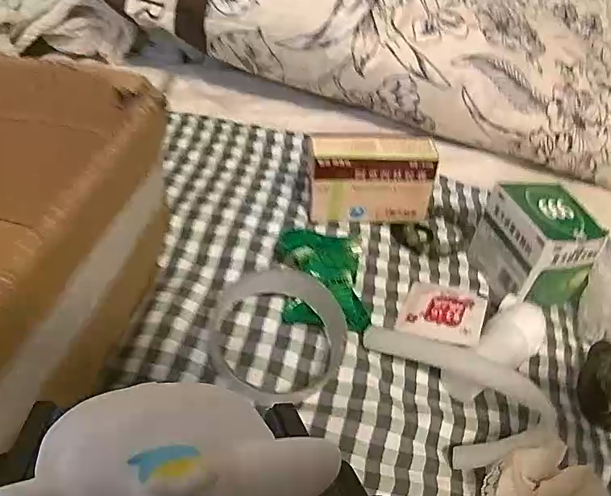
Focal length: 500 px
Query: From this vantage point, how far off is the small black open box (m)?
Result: can't see any small black open box
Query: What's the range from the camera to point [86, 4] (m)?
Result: 0.528
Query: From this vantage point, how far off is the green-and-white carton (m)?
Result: 0.348
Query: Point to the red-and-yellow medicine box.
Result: [374, 179]
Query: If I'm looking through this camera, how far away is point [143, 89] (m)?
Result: 0.252
